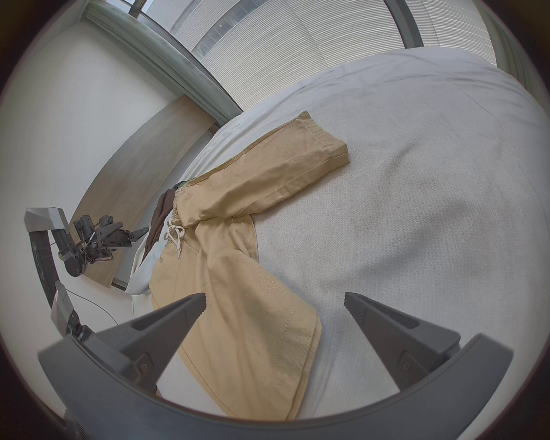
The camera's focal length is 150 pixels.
Input: What distance separates the surface at 224,153 from the camera? Tell me briefly.
Output: Roughly 21.0 in.
Input: How far does the surface at 212,131 sit from the surface at 186,272? Tell me briefly.
Output: That's roughly 54.5 in.
Input: quick check: the surface at 193,122 or the surface at 302,198 closer to cam? Tell me briefly.
Output: The surface at 302,198, by the look of it.
Input: depth of the surface at 212,131 relative to the surface at 320,265, how much more
Tell me briefly.
Output: Around 42.4 in, I think.
Input: Using depth, how far is the surface at 227,169 from the surface at 302,198? Tell me briefly.
Output: approx 11.6 in
Input: What's the distance to the surface at 186,272 from the camera position? Tell me briefly.
Output: Close to 10.2 in.
Input: Need depth of the surface at 227,169 from the camera. Tell me briefly.
Output: About 15.6 in.
